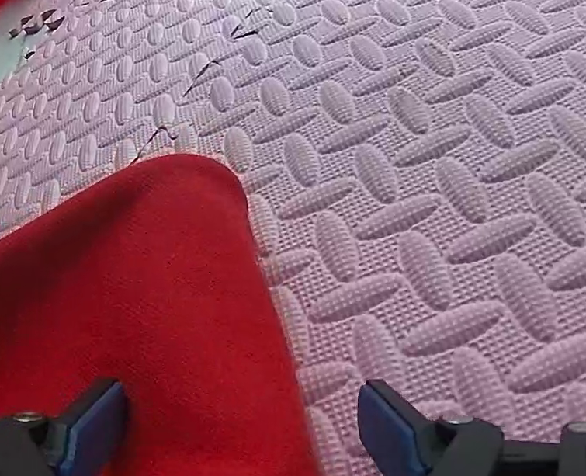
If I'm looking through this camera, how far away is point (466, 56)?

Point (466, 56) sits about 256mm away.

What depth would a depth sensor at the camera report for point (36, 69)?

Its depth is about 473mm.

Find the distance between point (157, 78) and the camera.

It's about 357mm away.

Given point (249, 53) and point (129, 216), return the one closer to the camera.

The closer one is point (129, 216).

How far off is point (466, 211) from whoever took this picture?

That's 206mm.

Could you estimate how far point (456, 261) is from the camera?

Around 197mm.

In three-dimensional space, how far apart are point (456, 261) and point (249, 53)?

roughly 195mm

